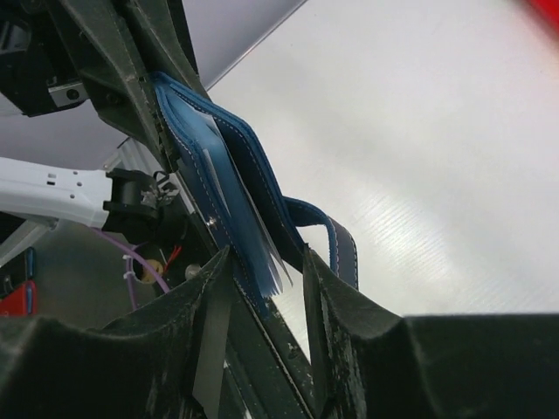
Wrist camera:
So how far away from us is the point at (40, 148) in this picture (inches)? 25.9 inches
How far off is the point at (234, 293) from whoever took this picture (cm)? 48.7 centimetres
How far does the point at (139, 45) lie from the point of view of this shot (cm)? 14.8 centimetres
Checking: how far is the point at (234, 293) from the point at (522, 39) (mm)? 512 millimetres
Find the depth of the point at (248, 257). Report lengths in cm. 14.0 centimetres
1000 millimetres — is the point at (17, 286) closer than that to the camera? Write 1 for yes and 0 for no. 1
